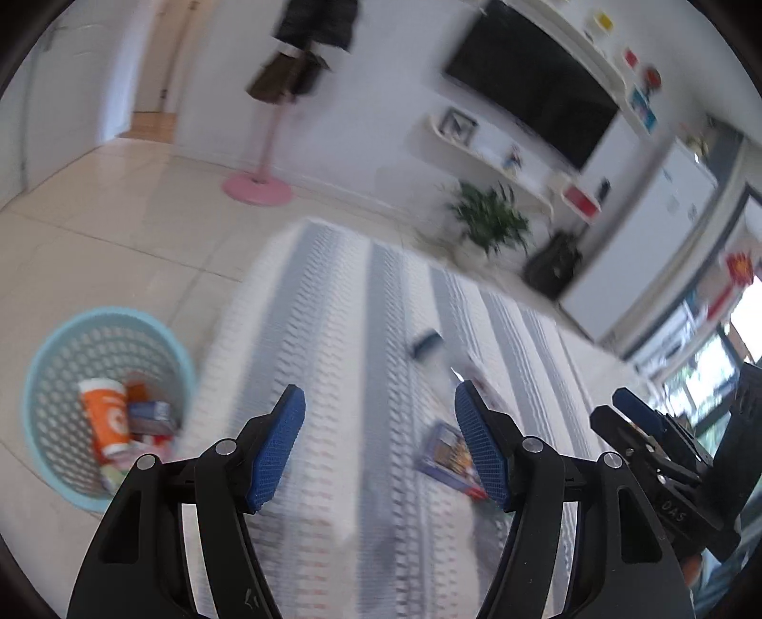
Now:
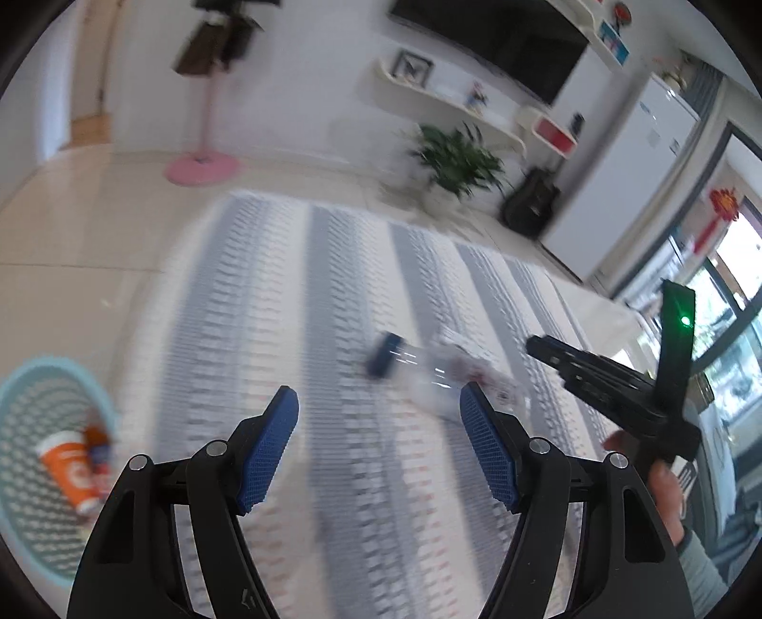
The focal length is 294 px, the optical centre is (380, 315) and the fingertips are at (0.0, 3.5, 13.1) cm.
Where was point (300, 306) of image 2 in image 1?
[361, 323]
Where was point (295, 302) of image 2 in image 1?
[358, 319]
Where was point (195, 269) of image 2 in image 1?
[281, 277]
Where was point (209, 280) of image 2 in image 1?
[295, 286]
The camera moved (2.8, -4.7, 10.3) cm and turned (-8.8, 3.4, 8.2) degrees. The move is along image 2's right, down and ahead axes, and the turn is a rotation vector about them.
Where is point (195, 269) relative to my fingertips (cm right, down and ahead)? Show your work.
Match in image 1: (281, 277)
Lens distortion: too large to triangulate
Estimated depth ≈ 24.8 cm
Right of the camera ≈ -18.3 cm
Down from the camera ≈ -4.5 cm
Offset = (right, down, depth) - fingertips = (-18.3, -4.5, 24.8) - (0.0, 3.5, 13.1) = (-18.3, -8.0, 11.7) cm
Would closing now pinch that exact spot? no
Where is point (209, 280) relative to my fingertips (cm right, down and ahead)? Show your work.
Match in image 1: (295, 286)
Lens distortion: too large to triangulate
Estimated depth ≈ 24.7 cm
Right of the camera ≈ -16.4 cm
Down from the camera ≈ -3.3 cm
Offset = (right, down, depth) - fingertips = (-16.4, -3.3, 24.7) - (0.0, 3.5, 13.1) = (-16.4, -6.8, 11.6) cm
Would closing now pinch that exact spot? no
